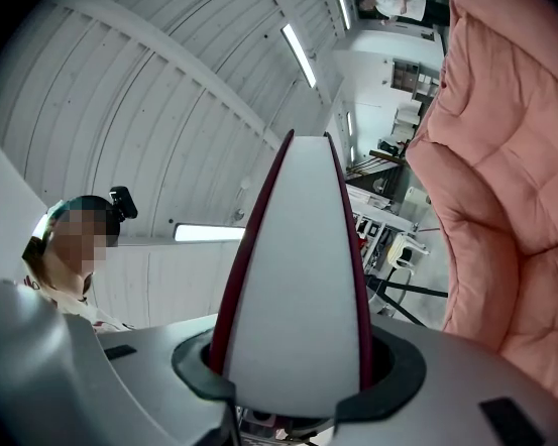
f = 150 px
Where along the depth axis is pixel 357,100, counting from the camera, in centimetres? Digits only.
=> 330.8
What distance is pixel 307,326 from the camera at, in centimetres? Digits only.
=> 5.8
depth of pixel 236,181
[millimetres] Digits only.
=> 2385
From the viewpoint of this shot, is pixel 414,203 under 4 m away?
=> Yes.
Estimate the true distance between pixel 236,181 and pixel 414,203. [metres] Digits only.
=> 2.867
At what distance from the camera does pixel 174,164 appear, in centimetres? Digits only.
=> 152.7
